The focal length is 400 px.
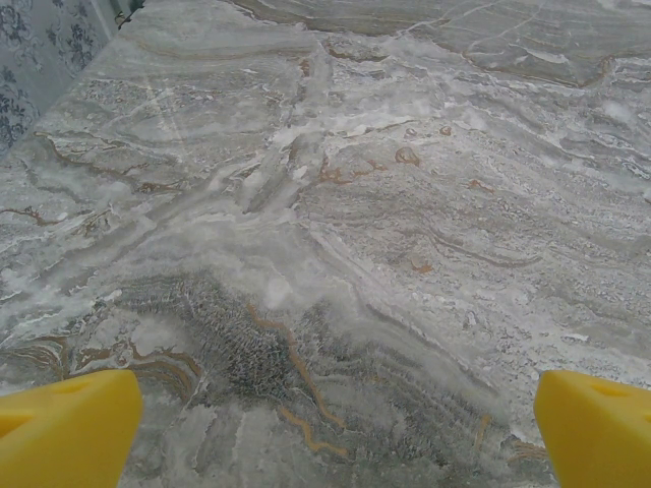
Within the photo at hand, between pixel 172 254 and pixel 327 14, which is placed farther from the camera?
pixel 327 14

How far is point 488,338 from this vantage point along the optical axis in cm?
16.0

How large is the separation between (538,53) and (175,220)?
0.915 ft

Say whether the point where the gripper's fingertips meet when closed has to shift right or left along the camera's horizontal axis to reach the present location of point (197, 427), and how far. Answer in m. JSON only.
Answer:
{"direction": "left", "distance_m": 0.049}

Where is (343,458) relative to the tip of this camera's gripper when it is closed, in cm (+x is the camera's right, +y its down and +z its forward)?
(0.3, 3.8, 4.3)

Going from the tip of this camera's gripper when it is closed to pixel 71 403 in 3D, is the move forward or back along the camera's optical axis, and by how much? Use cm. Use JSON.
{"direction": "back", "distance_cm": 2.0}

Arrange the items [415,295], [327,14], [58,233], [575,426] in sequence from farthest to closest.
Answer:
[327,14] → [58,233] → [415,295] → [575,426]

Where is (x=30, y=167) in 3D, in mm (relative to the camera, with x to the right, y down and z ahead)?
(-174, -45, 229)

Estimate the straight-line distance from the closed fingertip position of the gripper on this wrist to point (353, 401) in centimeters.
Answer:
5.9

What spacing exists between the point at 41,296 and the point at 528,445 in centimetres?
20.7

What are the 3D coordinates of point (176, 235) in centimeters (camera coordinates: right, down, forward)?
(-7.6, -0.5, 19.6)

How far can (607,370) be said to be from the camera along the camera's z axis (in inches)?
5.94

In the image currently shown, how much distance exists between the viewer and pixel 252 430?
0.142 metres

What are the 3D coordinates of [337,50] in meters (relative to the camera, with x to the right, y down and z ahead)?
(0.005, -0.146, 0.298)

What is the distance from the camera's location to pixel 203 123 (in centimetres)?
24.9

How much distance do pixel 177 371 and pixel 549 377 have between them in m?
0.129

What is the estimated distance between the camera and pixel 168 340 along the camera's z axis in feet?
0.534

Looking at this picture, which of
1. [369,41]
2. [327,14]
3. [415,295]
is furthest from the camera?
[327,14]

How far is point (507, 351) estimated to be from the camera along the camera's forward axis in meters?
0.156

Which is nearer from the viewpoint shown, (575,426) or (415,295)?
(575,426)

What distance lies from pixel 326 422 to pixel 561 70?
0.280 m

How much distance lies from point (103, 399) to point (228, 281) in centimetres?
10.0

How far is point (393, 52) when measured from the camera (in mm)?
295

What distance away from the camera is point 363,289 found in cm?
17.5

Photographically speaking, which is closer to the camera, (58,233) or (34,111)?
(58,233)

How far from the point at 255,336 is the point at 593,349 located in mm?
135

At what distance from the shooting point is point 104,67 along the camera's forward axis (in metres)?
0.294
